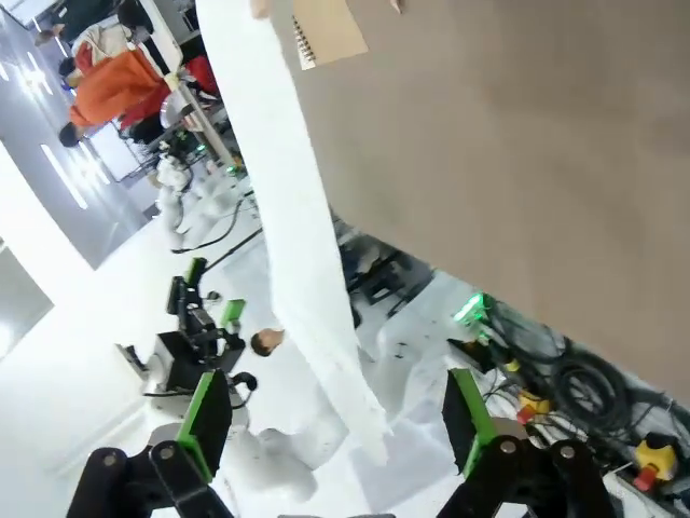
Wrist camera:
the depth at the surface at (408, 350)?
813 mm
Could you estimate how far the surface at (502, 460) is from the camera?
83 mm
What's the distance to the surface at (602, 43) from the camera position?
169 mm
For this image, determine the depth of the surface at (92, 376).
2573 mm
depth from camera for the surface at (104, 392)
2538 mm
